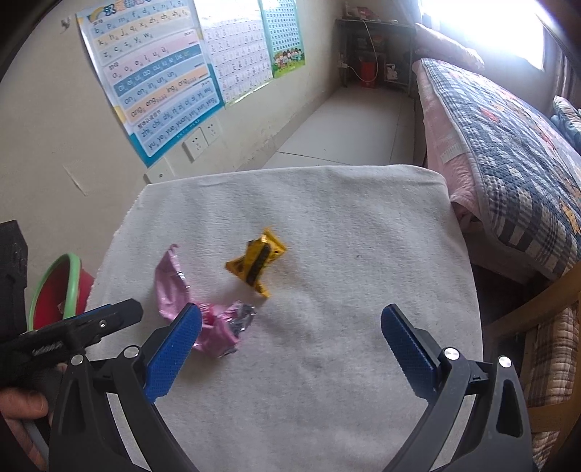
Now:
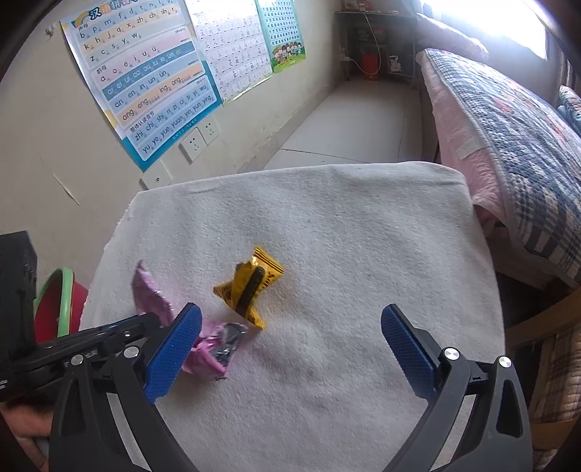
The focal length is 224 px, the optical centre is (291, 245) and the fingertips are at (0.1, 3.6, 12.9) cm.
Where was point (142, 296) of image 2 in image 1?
[165, 276]
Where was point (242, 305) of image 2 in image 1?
[251, 276]
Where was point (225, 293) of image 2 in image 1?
[237, 267]
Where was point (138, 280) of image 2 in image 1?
[165, 262]
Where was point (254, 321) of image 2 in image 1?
[260, 291]
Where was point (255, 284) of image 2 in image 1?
[263, 257]
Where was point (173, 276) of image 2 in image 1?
[185, 257]
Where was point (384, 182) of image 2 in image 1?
[372, 181]
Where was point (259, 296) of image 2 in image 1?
[265, 270]
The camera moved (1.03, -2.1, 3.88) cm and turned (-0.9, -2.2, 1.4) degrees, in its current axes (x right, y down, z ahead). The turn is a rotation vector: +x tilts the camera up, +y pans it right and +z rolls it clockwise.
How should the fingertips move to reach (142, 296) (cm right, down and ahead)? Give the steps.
Same point in image 1: (165, 276)
Lens distortion: too large to triangulate
Depth ≈ 16.8 cm
Right of the camera ≈ -13.6 cm
Down from the camera ≈ 4.7 cm
From the fingertips = (right, down, depth) - fingertips = (-13.6, 4.7, 16.8) - (0.1, 3.6, 12.9) = (-13.7, 1.1, 3.9) cm
If I closed now, would that point be between the fingertips? no
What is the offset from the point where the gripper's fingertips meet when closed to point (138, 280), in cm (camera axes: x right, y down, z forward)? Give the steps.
Same point in image 1: (165, 262)
Lens distortion: too large to triangulate
Depth ≈ 16.8 cm
Right of the camera ≈ -13.9 cm
Down from the camera ≈ 3.3 cm
From the fingertips = (right, down, depth) - fingertips = (-13.9, 3.3, 16.8) - (0.1, 3.6, 12.9) = (-14.0, -0.3, 3.9) cm
If I closed now, would that point be between the fingertips? no
